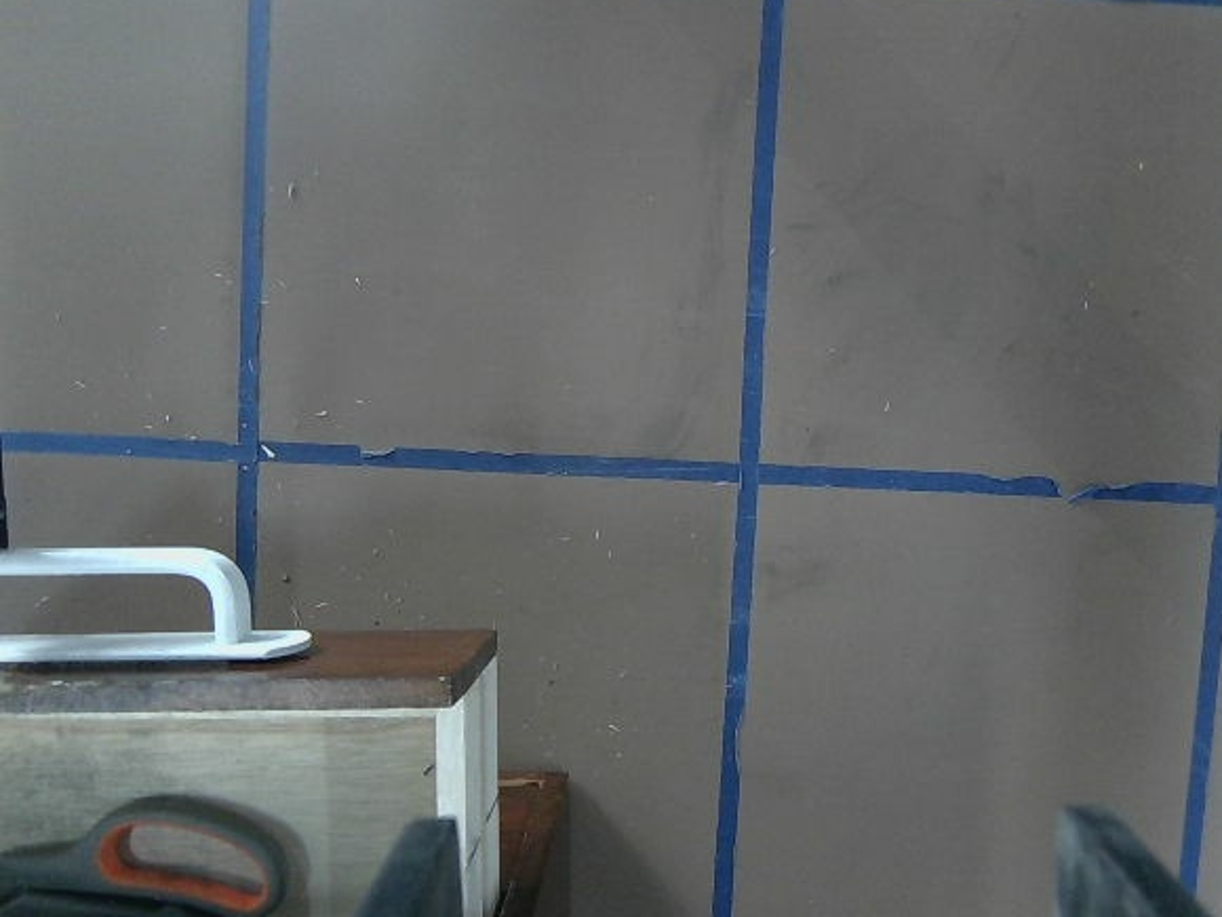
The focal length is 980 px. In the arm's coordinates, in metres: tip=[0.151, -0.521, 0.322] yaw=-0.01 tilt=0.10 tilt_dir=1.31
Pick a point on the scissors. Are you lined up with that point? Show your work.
Scissors: pixel (91, 890)
Going straight down, the gripper lands at: (694, 591)
Error right in the image ≈ -0.201 m
Error up in the image ≈ -0.072 m
Image right, in the arm's axes = (cos(yaw), sin(yaw)) = (cos(-0.01), sin(-0.01)) = (1.000, -0.010)
Image up, in the arm's axes = (-sin(yaw), cos(yaw)) = (0.010, 1.000)
Move = error right * image right + error up * image up = -0.201 * (1.000, -0.010) + (-0.072) * (0.010, 1.000) = (-0.202, -0.070) m
New position = tip + move = (0.151, -0.521) + (-0.202, -0.070) = (-0.051, -0.591) m
Length of the move = sqrt((-0.202)^2 + (-0.070)^2) = 0.214 m
Lined up (within 0.02 m)? 0.214 >= 0.02, so no
